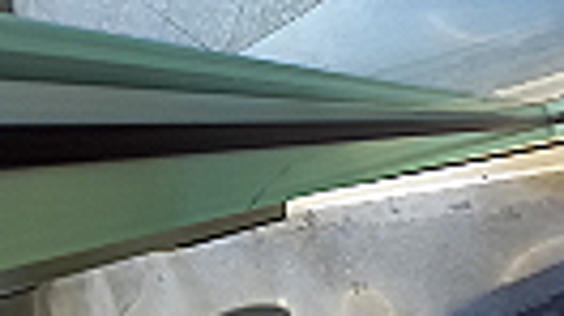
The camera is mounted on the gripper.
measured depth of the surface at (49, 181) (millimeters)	149
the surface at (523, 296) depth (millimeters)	923
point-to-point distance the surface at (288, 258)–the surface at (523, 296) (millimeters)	791
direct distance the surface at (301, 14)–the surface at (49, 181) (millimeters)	1176
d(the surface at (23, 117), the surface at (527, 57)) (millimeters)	1069
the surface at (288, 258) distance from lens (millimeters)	1468
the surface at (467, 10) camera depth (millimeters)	997
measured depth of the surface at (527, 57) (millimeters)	917
